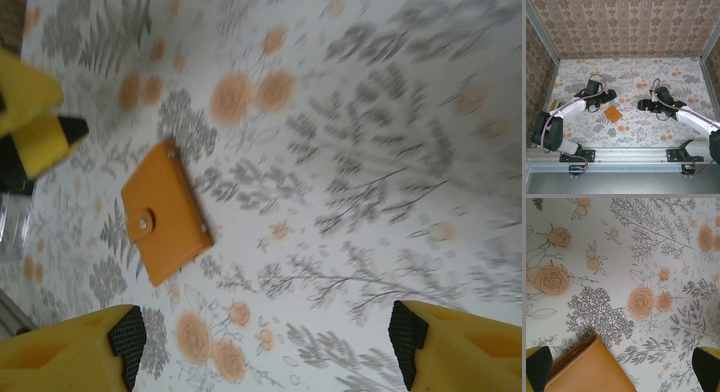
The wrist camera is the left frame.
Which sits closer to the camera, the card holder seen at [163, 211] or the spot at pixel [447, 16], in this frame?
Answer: The closer one is the spot at pixel [447, 16].
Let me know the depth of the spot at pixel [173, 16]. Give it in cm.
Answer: The spot at pixel [173, 16] sits about 29.7cm away.
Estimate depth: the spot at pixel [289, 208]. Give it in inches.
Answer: That's 8.4in.
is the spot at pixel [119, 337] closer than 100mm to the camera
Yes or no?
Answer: Yes
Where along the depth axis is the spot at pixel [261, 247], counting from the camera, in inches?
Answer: Estimated at 8.9in.
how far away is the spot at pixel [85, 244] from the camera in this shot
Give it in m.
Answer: It's roughly 0.373m from the lens.
